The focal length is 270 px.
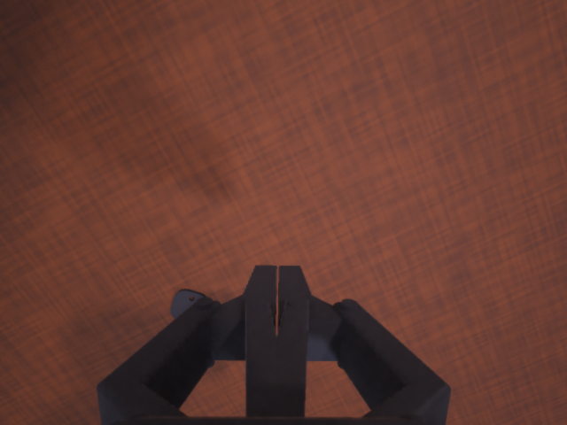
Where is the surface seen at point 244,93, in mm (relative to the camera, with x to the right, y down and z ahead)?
(-24, -73, 169)

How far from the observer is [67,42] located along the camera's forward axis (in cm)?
16.0

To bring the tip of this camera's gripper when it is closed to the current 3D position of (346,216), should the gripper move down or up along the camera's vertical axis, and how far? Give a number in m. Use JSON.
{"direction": "up", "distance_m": 0.025}

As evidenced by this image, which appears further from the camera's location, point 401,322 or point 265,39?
point 401,322

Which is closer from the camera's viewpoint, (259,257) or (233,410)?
(259,257)

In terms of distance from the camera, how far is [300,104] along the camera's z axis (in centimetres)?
17.2

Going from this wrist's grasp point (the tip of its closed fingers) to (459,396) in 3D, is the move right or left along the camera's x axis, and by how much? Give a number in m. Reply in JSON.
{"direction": "right", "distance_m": 0.147}

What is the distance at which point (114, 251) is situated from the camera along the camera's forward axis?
0.188 meters

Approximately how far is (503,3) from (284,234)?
19.3cm

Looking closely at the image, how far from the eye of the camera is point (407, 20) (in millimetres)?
164

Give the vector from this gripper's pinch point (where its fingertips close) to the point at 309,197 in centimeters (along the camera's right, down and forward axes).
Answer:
(2.0, -3.8, 7.2)

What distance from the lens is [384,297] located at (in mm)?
204

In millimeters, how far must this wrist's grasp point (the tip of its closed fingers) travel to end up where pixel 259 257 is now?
81

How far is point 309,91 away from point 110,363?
24.3 cm

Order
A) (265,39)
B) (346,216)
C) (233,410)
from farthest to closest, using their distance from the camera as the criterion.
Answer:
1. (233,410)
2. (346,216)
3. (265,39)

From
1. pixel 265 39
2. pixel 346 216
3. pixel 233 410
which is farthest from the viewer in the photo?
pixel 233 410

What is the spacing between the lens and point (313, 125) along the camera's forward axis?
0.175 m

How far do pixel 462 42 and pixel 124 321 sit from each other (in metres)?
0.293

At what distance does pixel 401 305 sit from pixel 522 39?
18.9 cm

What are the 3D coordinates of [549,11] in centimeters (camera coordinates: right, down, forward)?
(16.0, -12.1, 16.5)

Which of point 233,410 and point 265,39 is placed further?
point 233,410

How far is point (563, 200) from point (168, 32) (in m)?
0.282

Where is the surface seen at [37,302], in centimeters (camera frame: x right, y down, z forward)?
(-17.4, 6.4, 19.5)

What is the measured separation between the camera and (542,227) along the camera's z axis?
0.196 metres

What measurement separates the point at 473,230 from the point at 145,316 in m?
0.243

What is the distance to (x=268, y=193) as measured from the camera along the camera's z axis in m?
0.183

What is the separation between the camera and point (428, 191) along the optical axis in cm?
18.7
